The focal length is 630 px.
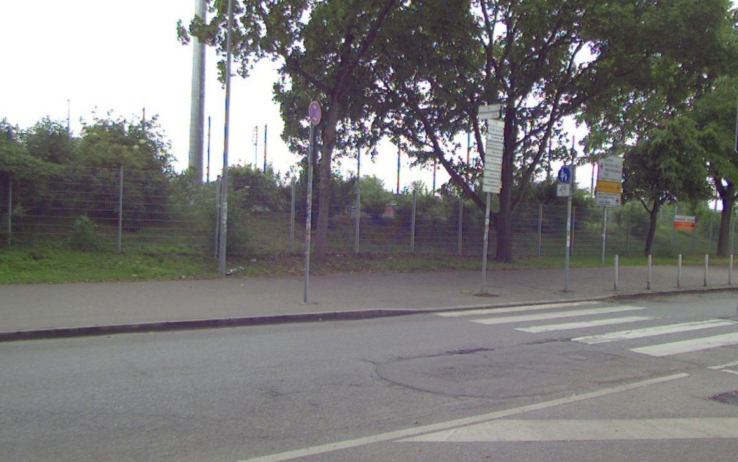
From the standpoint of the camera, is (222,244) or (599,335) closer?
(599,335)

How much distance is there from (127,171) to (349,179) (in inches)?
391

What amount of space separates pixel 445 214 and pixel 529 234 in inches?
184

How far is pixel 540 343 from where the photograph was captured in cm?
884

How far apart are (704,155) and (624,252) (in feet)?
18.3

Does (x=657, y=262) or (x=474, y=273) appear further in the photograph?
(x=657, y=262)

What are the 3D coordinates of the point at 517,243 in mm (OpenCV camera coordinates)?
(6358, 532, 27182)

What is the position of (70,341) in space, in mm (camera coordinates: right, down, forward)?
(-3775, 1352, 7804)

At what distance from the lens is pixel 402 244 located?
22.2 metres

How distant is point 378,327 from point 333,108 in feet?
30.7

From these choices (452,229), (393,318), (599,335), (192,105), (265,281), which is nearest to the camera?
(599,335)

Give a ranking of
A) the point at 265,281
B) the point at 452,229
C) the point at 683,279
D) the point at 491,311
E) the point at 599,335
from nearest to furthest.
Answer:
the point at 599,335 < the point at 491,311 < the point at 265,281 < the point at 683,279 < the point at 452,229

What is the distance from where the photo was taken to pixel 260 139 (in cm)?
2551

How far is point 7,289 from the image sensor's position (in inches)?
441

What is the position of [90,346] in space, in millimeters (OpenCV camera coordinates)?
(-3381, 1355, 7487)

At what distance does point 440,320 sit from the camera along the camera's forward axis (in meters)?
10.6

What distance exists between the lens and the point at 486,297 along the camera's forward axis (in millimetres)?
13625

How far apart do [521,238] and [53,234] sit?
19.2 metres

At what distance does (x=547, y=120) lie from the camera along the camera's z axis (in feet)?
75.9

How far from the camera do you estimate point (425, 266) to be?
1955 centimetres

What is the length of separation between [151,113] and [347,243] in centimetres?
740

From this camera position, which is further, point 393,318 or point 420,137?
point 420,137

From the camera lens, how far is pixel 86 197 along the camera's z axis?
648 inches
